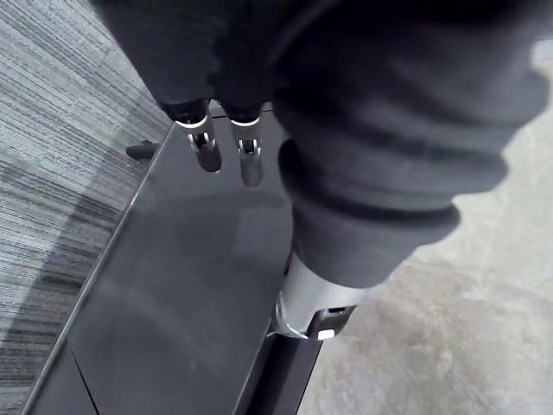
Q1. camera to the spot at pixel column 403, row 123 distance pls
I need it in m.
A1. I'd say 0.050 m.

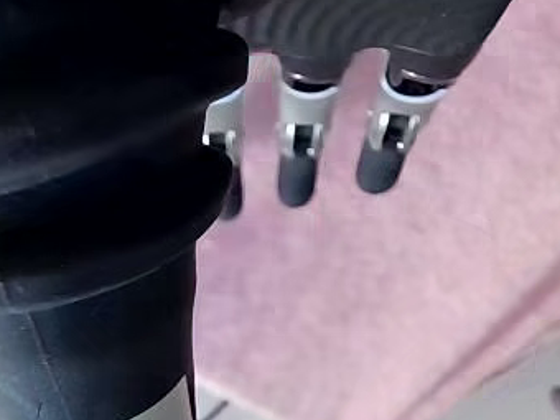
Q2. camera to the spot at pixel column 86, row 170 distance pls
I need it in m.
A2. I'd say 0.055 m.

